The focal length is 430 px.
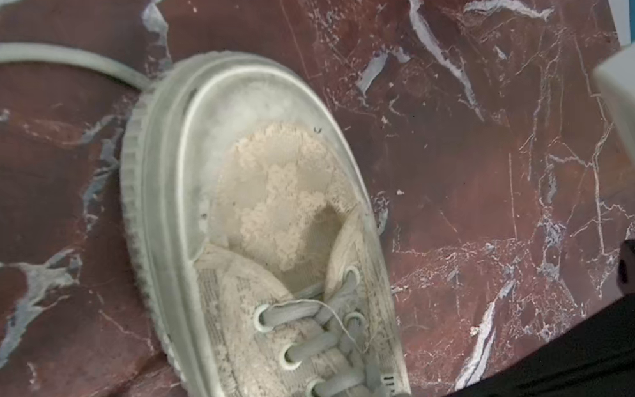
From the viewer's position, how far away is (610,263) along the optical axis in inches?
15.08

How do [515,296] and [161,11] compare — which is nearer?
[161,11]

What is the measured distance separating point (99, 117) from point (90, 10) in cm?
4.0

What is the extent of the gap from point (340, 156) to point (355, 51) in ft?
0.334

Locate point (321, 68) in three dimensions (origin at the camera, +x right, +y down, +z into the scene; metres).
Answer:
(0.003, -0.063, 0.235)

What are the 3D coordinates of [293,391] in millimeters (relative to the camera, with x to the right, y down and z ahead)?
(-8, 63, 144)

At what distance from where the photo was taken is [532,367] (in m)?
0.119

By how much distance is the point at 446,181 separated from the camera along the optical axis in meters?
0.277

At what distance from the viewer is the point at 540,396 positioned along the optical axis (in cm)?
11.1

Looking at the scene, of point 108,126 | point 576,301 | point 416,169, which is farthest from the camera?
point 576,301

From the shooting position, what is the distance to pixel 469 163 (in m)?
0.291

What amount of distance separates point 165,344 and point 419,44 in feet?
0.736

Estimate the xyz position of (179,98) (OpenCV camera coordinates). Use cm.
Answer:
(-4.4, -2.9, 14.3)

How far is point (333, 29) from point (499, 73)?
0.152 meters

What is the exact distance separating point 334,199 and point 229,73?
58 millimetres

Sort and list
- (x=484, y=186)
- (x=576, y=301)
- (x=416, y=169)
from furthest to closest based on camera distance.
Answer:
(x=576, y=301) > (x=484, y=186) > (x=416, y=169)

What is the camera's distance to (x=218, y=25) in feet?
0.678

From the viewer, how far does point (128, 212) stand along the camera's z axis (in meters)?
0.153

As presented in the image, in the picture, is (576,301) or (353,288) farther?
(576,301)

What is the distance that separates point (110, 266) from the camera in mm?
166

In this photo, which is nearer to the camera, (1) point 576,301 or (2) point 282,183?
(2) point 282,183

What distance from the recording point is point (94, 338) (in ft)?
0.521

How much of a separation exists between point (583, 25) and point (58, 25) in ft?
1.440
